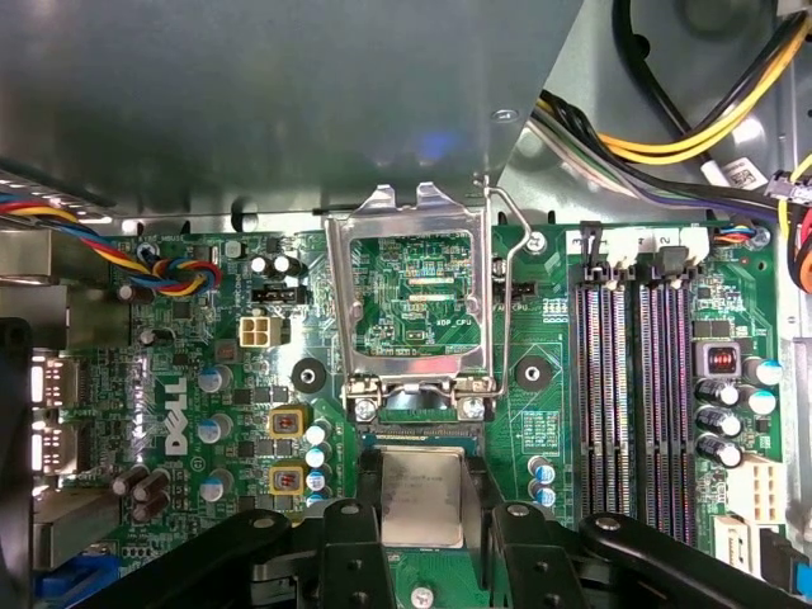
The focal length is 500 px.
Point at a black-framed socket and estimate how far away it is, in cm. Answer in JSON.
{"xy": [419, 435], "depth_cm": 16.5}
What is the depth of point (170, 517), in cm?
17.2
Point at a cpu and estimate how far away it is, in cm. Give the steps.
Pixel: (428, 492)
Opposite edges: (423, 447), (423, 547)
Apparent size = 547 - 447 = 100 px
True size ≈ 3.2 cm
Depth = focal length × true size / apparent size = 500 × 3.2 / 100 = 16.0 cm
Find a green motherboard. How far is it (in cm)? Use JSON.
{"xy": [192, 420], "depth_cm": 17.3}
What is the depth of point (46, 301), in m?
0.145
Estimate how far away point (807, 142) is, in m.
0.169
